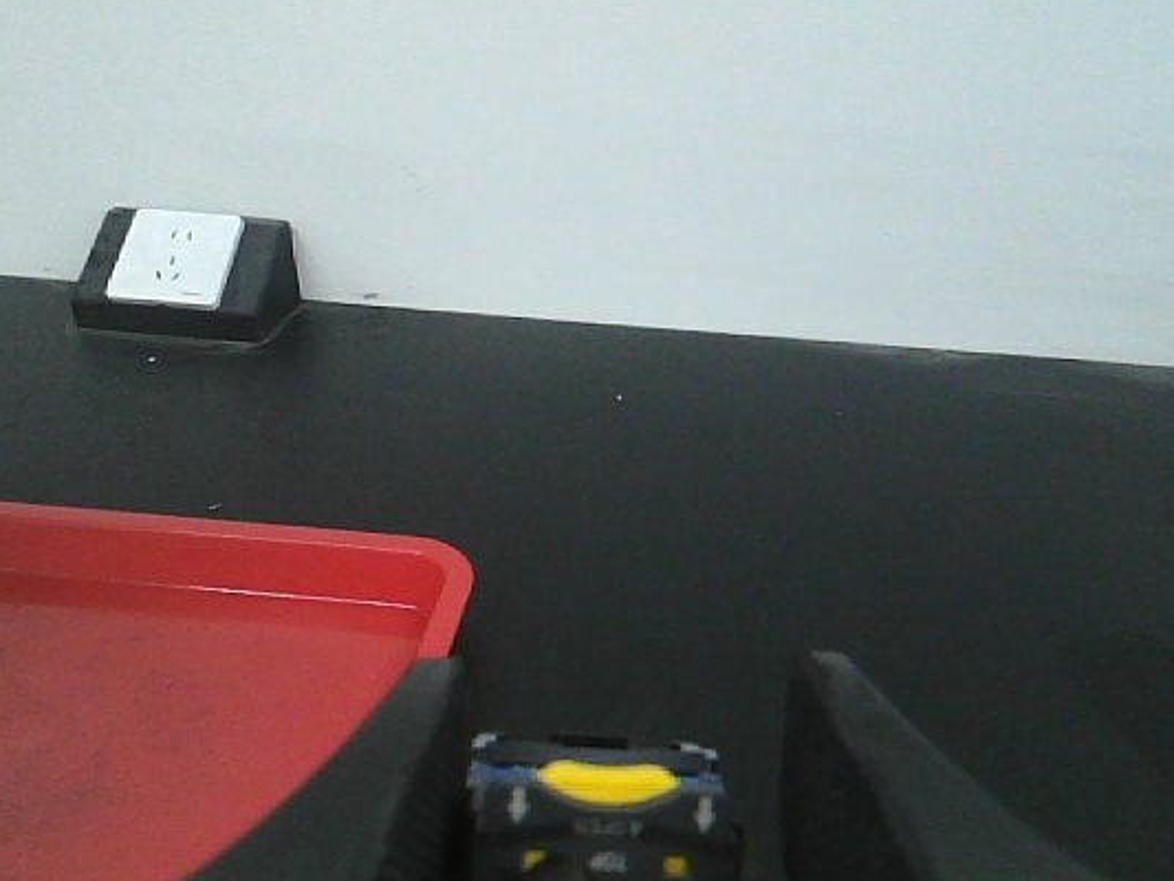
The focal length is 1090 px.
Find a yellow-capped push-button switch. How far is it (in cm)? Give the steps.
Location: (600, 785)
Endpoints: (542, 780), (674, 787)
Apparent size = √((674 - 542)² + (787 - 780)²) = 132 px
Actual size ≈ 1.3 cm
Depth = focal length · actual size / apparent size = 1090 · 1.3 / 132 = 10.7 cm
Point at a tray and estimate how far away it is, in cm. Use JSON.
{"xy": [139, 677], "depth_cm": 52.2}
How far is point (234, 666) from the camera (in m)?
0.531
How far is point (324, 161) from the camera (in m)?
0.859
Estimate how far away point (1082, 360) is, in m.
0.885
